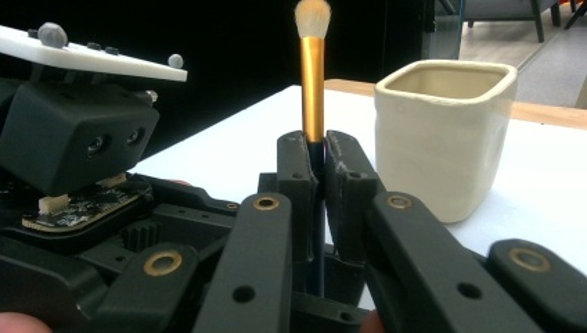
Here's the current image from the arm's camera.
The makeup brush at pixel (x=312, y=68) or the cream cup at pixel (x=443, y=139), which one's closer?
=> The makeup brush, by the look of it.
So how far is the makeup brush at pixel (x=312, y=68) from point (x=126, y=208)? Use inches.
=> Just about 3.4 inches.
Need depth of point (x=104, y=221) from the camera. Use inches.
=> Somewhere near 4.1 inches.
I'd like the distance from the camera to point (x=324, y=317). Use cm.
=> Estimated at 8.1 centimetres.
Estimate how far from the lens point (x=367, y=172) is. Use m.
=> Estimated at 0.084 metres.
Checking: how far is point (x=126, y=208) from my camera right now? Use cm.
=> 11.5 centimetres or so.
